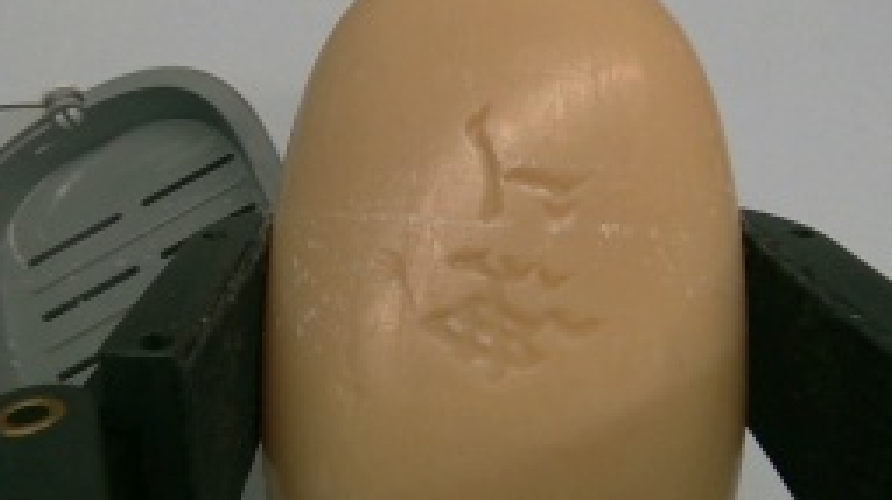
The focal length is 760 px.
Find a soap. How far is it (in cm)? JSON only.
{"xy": [505, 358], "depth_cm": 7.6}
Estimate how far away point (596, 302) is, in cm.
7.8
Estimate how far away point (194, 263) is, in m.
0.08
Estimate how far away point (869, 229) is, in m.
0.24
